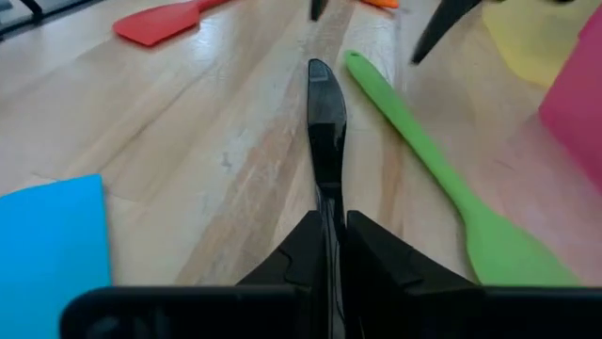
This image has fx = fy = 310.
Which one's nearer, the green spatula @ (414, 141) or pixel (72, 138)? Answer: Pixel (72, 138).
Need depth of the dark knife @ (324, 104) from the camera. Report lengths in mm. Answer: 150 millimetres.
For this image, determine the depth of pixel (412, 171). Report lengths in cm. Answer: 13.0 centimetres.
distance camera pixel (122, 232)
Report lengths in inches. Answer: 3.5 inches.
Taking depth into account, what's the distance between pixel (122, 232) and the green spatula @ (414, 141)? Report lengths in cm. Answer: 12.0 centimetres.
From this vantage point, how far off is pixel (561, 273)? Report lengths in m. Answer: 0.108 metres.
